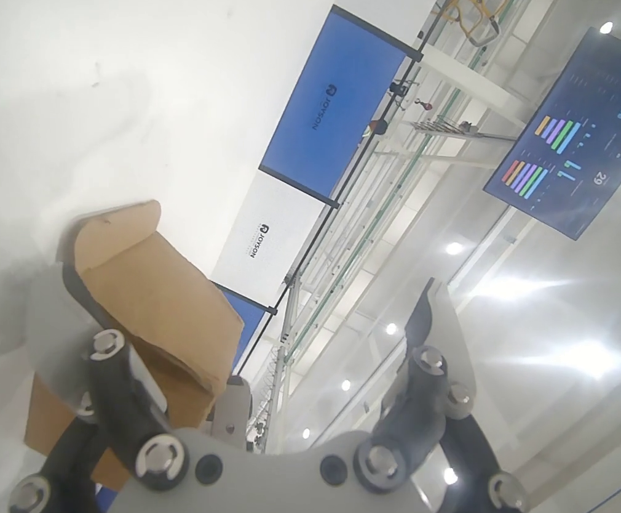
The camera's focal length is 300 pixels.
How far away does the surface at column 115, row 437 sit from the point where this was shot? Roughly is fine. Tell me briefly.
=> That's 6 cm.
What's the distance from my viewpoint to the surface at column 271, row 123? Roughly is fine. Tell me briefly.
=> 44 cm.
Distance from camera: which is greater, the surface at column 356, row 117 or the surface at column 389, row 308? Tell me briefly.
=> Looks like the surface at column 389, row 308.
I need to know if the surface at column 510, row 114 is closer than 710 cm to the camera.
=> yep
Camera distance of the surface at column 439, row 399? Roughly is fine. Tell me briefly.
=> Close to 8 cm.
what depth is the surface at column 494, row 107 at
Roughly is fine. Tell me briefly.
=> It's about 286 cm away.
